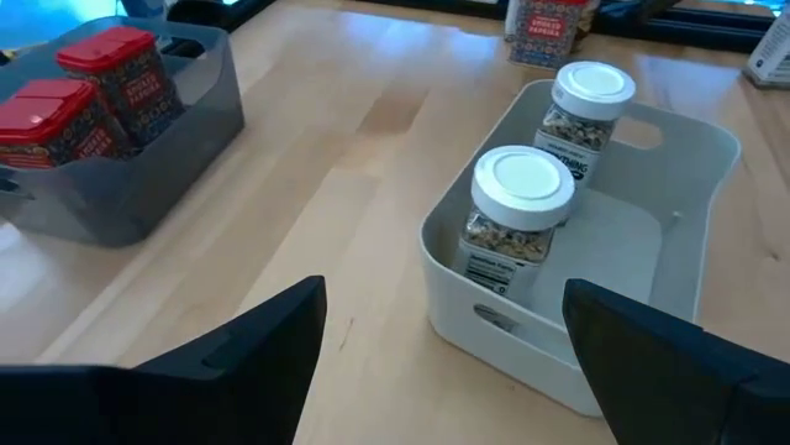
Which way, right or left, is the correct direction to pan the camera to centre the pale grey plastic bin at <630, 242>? right
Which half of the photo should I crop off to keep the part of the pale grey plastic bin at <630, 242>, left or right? left
